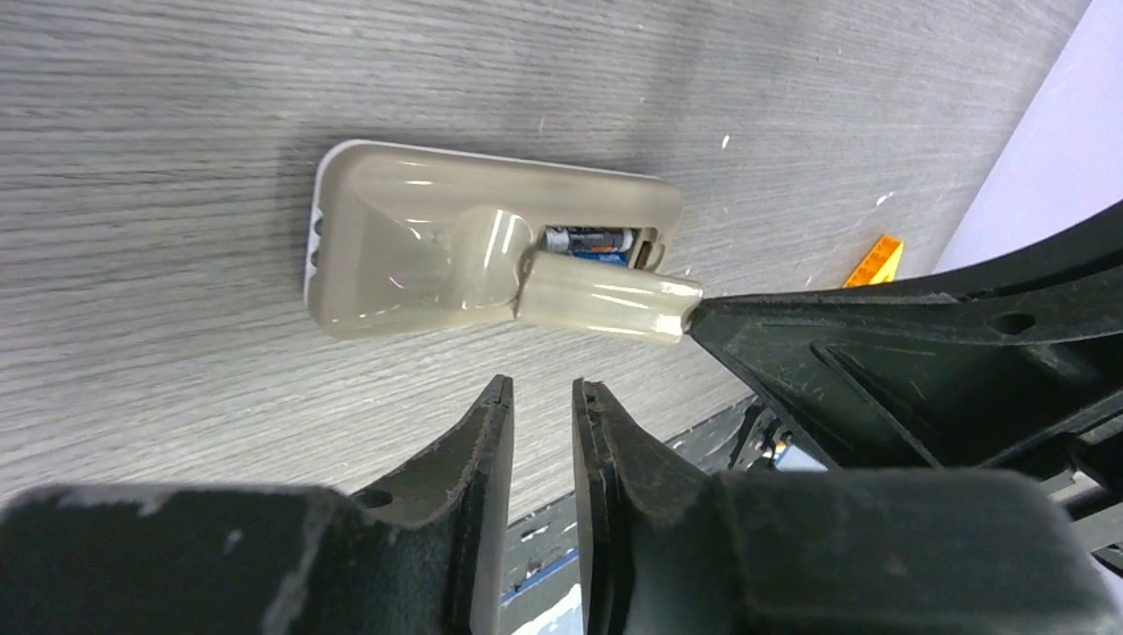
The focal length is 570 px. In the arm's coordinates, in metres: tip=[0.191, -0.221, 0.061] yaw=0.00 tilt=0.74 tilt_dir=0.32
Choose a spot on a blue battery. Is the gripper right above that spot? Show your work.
Blue battery: pixel (613, 258)
Where the gripper would land: (442, 301)
Error right in the picture ≈ 0.048 m
Error up in the picture ≈ 0.009 m
Picture right, in the arm's axes = (cos(yaw), sin(yaw)) = (cos(0.00), sin(0.00)) = (1.000, 0.000)
Picture up, in the arm's axes = (-sin(yaw), cos(yaw)) = (0.000, 1.000)
Move = error right · picture right + error up · picture up = 0.048 · (1.000, 0.000) + 0.009 · (0.000, 1.000) = (0.048, 0.009) m
Target = tip + move = (0.191, -0.221) + (0.048, 0.009) = (0.239, -0.212) m
Length of the move = √(0.048² + 0.009²) = 0.049 m
Lined up (within 0.02 m)? 0.049 ≥ 0.02, so no
